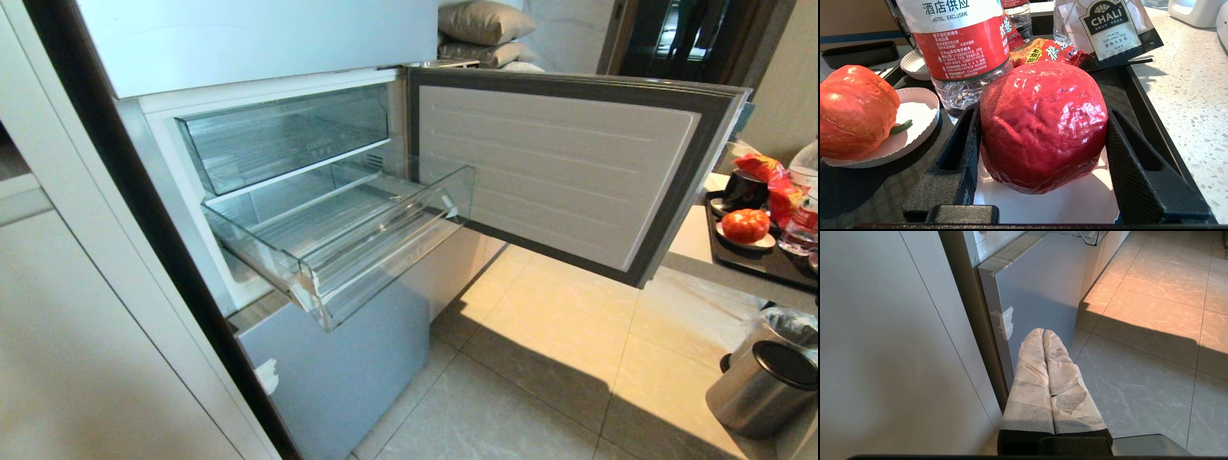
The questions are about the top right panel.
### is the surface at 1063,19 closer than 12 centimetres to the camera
no

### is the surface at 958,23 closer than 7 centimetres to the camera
no

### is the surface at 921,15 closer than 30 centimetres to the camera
yes

